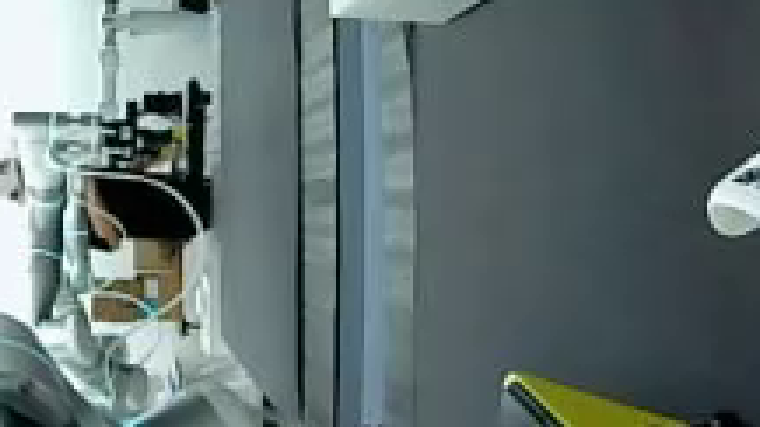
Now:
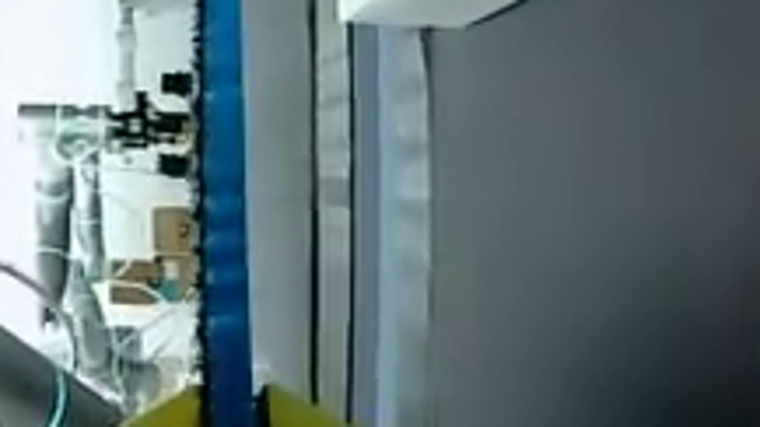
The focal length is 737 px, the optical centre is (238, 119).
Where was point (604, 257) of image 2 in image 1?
[576, 216]
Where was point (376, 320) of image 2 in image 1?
[363, 310]
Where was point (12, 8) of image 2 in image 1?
out of view
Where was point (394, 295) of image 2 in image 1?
[380, 283]
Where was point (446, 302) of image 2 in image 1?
[431, 282]
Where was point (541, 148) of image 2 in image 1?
[516, 126]
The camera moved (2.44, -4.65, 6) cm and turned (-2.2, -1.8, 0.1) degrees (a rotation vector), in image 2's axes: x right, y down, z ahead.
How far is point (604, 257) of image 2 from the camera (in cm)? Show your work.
Same point in image 1: (576, 216)
Lens distortion: too large to triangulate
Estimated depth: about 51.5 cm
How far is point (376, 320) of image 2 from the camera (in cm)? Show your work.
Same point in image 1: (363, 310)
Lens distortion: too large to triangulate
Estimated depth: about 107.8 cm
